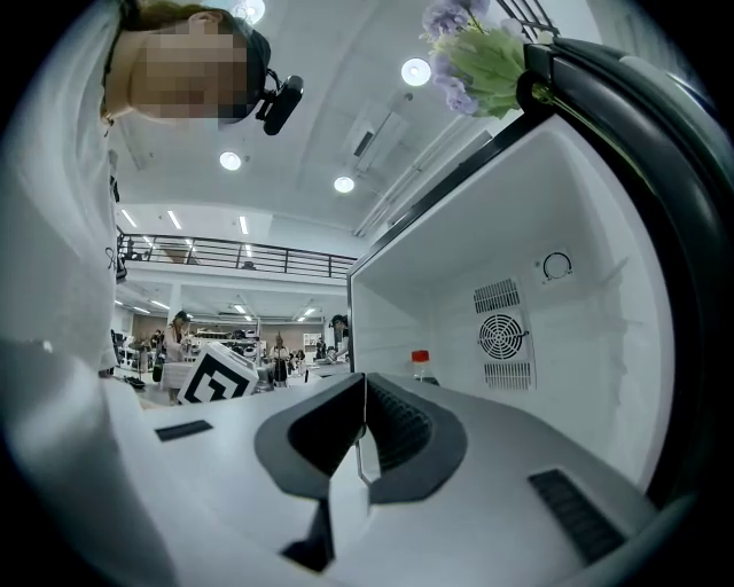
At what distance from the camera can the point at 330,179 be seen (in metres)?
3.655

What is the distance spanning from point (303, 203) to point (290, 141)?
5.521 ft

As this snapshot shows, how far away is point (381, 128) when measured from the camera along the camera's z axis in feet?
8.400

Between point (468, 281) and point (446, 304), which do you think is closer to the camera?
point (468, 281)

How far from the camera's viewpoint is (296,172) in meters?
3.314

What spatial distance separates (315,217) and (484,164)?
17.123 feet

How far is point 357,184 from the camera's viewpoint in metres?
3.859

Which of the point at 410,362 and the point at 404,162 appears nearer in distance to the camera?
the point at 410,362

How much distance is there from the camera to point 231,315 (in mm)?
4163

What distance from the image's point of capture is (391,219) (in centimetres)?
481.9

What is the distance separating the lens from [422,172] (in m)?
3.429

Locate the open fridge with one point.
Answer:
(585, 228)

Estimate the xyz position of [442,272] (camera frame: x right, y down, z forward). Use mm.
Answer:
(153, -32, 340)

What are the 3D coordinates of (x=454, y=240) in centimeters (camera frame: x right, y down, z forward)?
(12.2, -6.7, 22.3)

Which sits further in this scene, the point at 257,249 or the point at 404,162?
the point at 257,249

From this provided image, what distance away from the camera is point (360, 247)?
17.690ft

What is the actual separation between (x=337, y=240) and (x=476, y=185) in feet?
17.024

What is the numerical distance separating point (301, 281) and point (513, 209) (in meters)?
4.417
